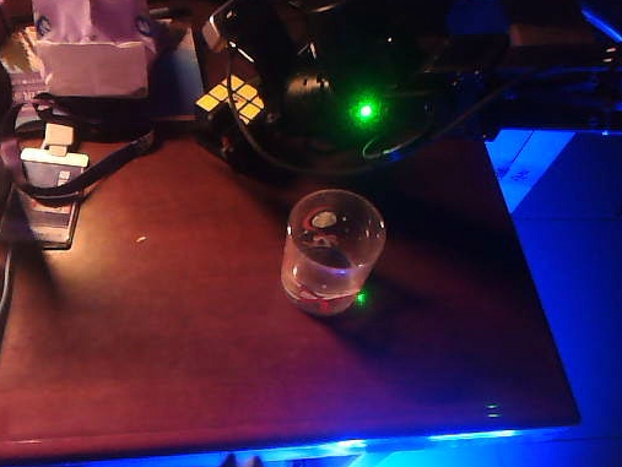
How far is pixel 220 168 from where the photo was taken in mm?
575

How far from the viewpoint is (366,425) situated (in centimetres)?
45.6

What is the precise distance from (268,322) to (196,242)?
0.346 feet

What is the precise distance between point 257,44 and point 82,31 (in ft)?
0.569

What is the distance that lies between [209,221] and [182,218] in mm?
26

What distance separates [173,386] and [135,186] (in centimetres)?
20.7

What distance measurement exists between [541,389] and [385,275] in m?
0.167

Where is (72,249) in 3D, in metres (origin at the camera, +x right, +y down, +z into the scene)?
(-0.216, 0.015, 0.501)

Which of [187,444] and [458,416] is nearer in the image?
[187,444]

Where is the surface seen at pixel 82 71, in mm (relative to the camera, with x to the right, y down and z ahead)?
(-220, -156, 537)

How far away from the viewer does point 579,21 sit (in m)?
0.754

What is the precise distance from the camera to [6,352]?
17.48 inches

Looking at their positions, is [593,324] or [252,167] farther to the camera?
[593,324]

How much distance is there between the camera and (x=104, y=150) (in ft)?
1.852

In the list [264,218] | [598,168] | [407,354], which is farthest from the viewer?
[598,168]

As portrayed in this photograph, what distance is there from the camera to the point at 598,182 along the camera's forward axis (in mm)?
1754

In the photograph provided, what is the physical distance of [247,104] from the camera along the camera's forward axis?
50.9 centimetres

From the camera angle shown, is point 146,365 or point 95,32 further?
point 95,32

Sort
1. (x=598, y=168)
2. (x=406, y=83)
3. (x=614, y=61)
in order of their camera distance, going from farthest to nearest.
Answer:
(x=598, y=168) → (x=406, y=83) → (x=614, y=61)

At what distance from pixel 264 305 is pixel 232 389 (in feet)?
0.263

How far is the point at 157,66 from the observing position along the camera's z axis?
24.42 inches

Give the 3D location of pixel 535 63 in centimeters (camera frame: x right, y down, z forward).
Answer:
(15.0, -11.4, 38.0)

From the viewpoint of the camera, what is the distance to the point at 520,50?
39.5 centimetres
